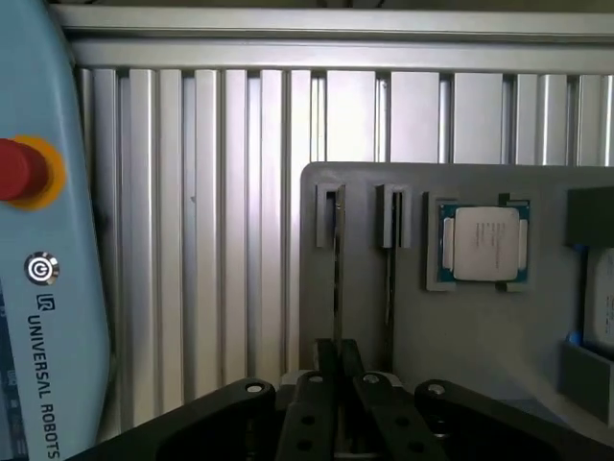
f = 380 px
Question: At what distance from the camera does the square silver processor appear?
Answer: 213 millimeters

Question: Tell me the distance from the viewpoint to the spot at pixel (133,134).
Answer: 231 millimeters

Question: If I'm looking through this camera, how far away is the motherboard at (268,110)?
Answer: Not in view

Question: Report the depth value at the spot at pixel (171,175).
Answer: 234 millimeters

Question: At which pixel can you see a ribbed aluminium table, and how far away, in mm?
Answer: (220,241), 236 millimeters

